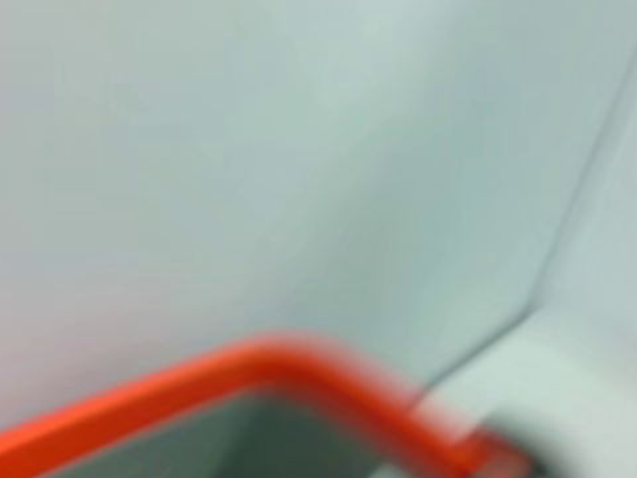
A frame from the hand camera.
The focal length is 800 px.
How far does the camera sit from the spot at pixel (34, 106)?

27 cm

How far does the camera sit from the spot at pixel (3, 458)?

29 cm

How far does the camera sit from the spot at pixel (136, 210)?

33 cm

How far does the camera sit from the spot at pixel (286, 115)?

38 cm

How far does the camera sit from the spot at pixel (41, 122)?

28 cm

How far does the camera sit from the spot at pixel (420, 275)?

57 cm

